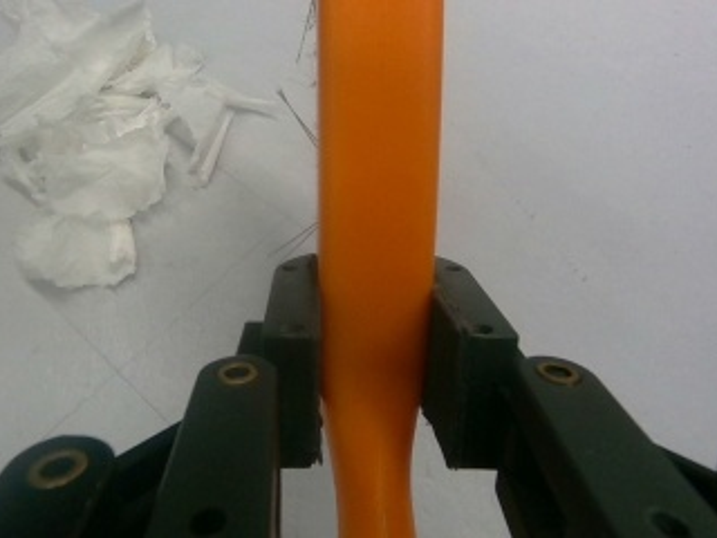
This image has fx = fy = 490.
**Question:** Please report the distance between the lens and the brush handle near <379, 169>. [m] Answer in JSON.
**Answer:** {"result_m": 0.086}

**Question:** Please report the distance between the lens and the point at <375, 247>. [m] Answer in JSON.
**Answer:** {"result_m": 0.088}

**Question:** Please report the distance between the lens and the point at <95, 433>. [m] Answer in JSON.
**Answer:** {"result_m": 0.158}

